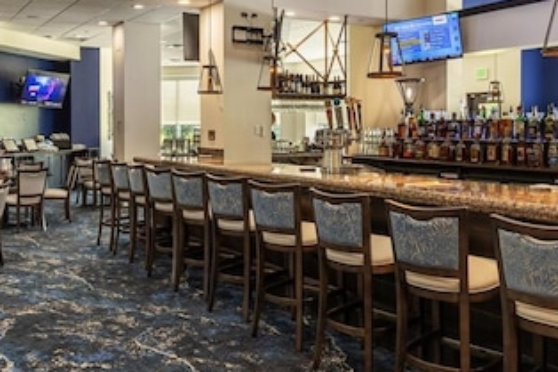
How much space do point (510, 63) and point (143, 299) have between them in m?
7.14

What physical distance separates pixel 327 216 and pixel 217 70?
4654 mm

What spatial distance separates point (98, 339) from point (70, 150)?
9280mm

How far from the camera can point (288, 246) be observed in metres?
3.86

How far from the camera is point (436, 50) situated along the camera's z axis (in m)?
7.97

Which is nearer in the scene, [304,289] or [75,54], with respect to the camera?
[304,289]

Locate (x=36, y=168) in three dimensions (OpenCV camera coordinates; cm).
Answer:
(-322, -25, 803)

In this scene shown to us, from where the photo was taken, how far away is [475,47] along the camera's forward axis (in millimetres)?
7728

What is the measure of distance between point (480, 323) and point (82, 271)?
399cm

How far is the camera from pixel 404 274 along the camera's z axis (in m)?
2.99

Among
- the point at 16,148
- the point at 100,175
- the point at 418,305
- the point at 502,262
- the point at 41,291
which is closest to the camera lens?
the point at 502,262

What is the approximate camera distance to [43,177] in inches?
317

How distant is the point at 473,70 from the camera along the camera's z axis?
30.1 ft

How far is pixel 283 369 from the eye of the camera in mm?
3635

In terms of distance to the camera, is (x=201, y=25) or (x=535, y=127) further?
(x=201, y=25)

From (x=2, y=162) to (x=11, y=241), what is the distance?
16.5ft

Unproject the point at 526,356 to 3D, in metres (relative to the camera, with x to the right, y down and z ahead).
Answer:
(1.27, 0.86, 3.23)

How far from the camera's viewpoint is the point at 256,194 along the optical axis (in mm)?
3910

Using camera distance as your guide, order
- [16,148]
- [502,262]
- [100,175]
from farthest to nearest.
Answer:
[16,148]
[100,175]
[502,262]

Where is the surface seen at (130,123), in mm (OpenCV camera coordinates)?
(-2351, -999, 9532)

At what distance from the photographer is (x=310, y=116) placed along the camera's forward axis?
13.5 metres

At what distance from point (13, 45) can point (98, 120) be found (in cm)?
316

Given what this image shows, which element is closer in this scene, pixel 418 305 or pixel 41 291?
pixel 418 305
